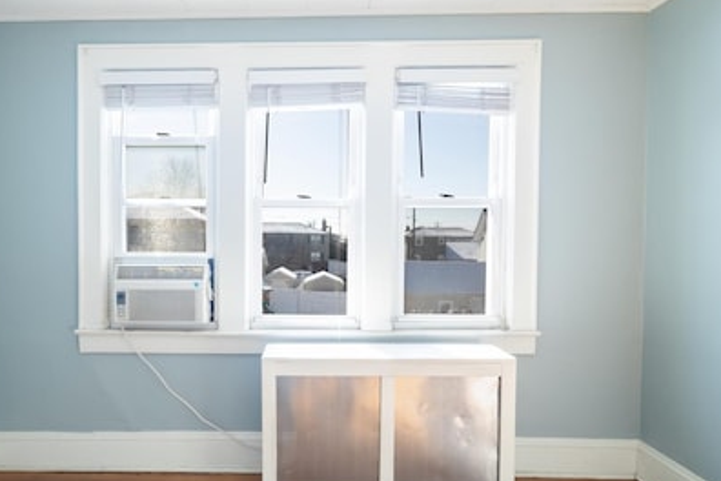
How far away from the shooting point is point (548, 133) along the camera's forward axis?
3.02m

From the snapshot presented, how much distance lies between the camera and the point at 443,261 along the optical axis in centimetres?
310

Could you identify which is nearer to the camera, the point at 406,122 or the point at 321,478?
the point at 321,478

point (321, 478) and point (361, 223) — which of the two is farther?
point (361, 223)

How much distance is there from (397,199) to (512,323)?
3.15 feet

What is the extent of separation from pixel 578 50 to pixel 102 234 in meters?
2.89

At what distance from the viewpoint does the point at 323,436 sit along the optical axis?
251 centimetres

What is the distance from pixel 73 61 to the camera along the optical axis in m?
2.74

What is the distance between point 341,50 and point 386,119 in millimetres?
468

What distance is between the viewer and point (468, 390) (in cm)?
259

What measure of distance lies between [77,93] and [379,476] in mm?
2660

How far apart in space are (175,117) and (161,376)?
1.52 m

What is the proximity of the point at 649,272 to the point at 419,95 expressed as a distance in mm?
1598

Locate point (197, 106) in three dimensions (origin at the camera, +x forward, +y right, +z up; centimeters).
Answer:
(286, -96, 78)

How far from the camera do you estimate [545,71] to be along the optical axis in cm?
301

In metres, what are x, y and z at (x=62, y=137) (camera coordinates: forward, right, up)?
(2.73, -1.73, 0.59)

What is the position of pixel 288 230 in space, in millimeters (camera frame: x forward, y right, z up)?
(3007, -449, 58)

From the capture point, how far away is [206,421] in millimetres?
2803

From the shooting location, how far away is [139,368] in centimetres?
277

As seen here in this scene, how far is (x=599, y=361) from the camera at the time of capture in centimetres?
304
